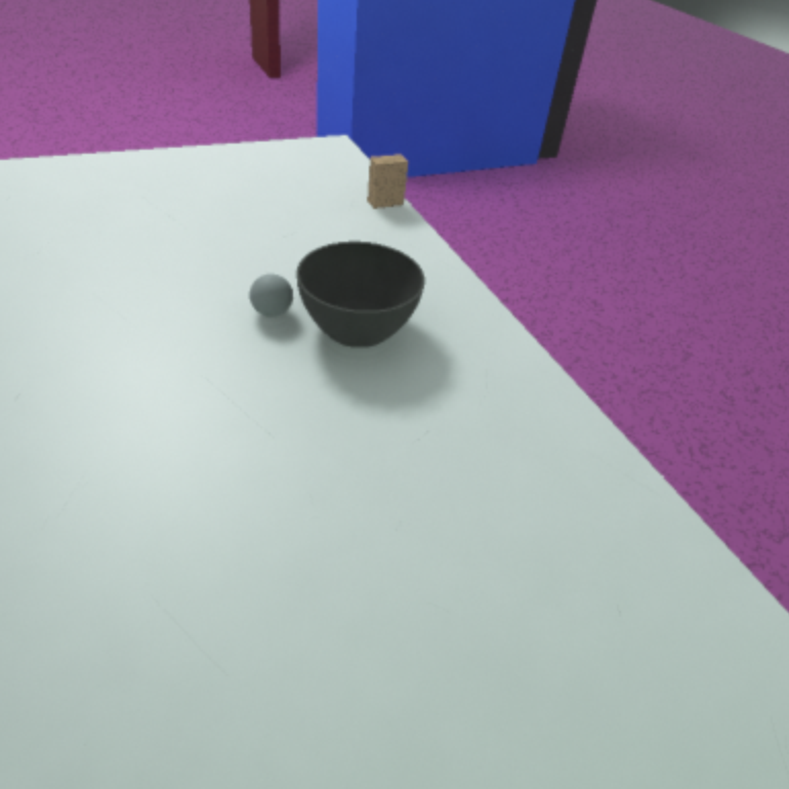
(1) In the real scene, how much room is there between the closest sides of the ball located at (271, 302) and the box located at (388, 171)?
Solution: Around 24cm
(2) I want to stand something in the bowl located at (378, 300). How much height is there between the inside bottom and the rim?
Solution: Around 6cm
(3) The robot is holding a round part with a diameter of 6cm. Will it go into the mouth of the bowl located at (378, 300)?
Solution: Yes
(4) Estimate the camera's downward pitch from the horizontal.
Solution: Around 44°
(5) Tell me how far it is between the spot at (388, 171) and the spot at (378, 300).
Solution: Around 23cm
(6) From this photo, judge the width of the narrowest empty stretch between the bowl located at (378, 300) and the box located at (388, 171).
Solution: Around 19cm
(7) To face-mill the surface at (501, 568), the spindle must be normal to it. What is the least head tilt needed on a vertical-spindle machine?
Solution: Around 0°
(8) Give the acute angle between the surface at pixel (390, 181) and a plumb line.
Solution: Around 0°
